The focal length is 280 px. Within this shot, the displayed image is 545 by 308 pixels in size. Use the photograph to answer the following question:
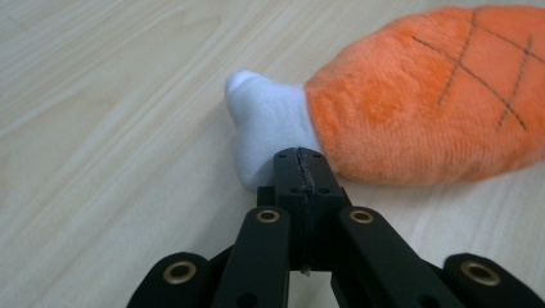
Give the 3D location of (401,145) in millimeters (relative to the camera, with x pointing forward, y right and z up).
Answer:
(106, 49, 3)

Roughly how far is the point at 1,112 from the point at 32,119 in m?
0.017

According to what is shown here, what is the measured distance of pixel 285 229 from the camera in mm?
67

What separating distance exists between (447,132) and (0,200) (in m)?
0.190

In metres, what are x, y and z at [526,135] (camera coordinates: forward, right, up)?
(0.099, 0.091, 0.007)

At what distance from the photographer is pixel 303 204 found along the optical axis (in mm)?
77

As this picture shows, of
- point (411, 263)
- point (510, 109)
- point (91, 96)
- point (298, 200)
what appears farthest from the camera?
point (91, 96)

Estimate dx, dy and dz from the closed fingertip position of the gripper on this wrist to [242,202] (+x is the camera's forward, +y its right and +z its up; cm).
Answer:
(1.4, -2.3, -1.4)

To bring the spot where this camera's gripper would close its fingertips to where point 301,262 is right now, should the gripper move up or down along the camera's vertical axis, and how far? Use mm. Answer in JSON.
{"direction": "down", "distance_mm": 24}

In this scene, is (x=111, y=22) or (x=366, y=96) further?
(x=111, y=22)

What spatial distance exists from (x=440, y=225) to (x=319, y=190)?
8.1 centimetres

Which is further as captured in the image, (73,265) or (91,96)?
(91,96)

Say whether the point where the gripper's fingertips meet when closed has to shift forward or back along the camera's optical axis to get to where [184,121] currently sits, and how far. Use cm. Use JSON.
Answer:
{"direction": "forward", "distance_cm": 3.0}

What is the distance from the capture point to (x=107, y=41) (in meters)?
0.164

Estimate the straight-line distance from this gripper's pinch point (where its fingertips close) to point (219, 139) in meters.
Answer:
0.047

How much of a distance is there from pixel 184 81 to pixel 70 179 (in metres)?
0.073

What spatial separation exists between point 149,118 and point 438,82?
132mm

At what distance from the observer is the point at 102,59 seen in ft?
0.519

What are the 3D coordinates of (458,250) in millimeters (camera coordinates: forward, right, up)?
(121, 81, -42)

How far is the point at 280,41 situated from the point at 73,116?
0.120m

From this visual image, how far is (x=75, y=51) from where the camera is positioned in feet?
0.525

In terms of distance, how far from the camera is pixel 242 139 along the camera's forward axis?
10.5 cm

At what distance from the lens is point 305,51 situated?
0.539ft

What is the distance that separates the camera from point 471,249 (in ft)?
0.397

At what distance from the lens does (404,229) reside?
124 millimetres

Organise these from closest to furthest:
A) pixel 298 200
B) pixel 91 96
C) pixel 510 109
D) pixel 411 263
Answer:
pixel 411 263
pixel 298 200
pixel 510 109
pixel 91 96
